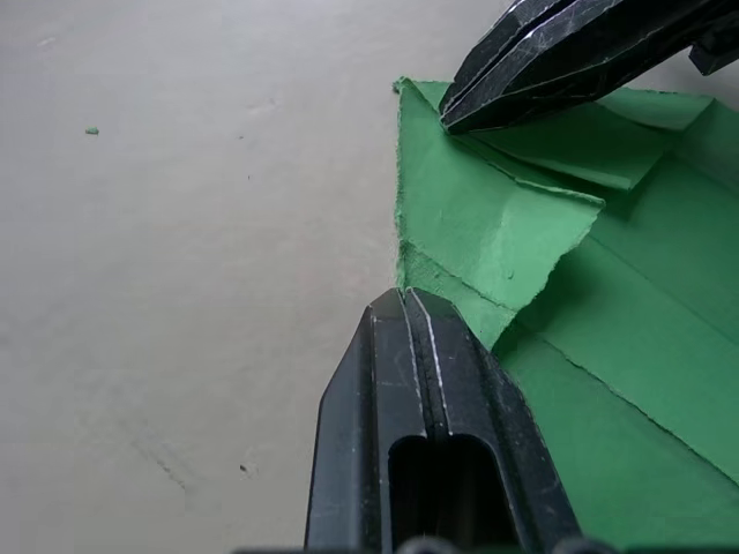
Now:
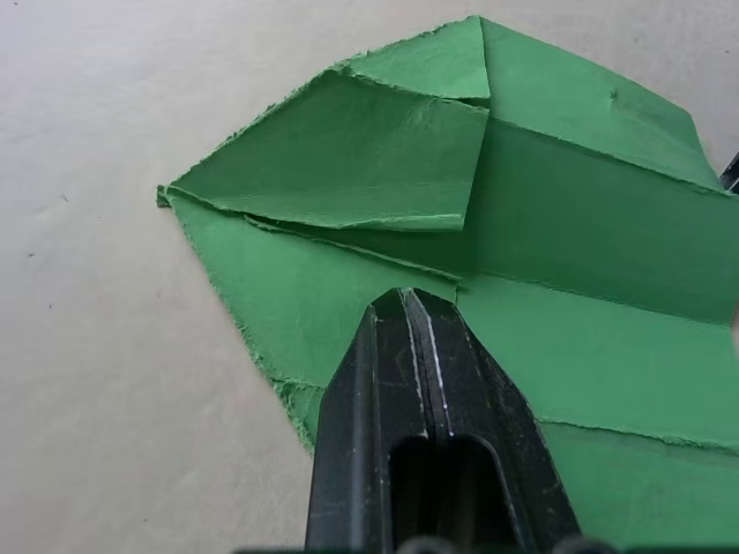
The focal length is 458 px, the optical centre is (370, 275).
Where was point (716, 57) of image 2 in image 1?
out of view
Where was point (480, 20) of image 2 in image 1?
out of view
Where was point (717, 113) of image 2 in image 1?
out of view
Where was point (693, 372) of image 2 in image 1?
out of view
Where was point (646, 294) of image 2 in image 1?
out of view
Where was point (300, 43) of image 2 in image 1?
out of view
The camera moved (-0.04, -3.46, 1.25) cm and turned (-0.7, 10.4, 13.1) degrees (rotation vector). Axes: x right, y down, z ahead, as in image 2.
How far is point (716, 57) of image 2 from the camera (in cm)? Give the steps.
Same point in image 1: out of view, so can't triangulate
Estimated depth ~ 17.4 cm
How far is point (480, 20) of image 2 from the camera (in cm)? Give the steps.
Same point in image 1: out of view, so can't triangulate
Estimated depth ~ 12.7 cm
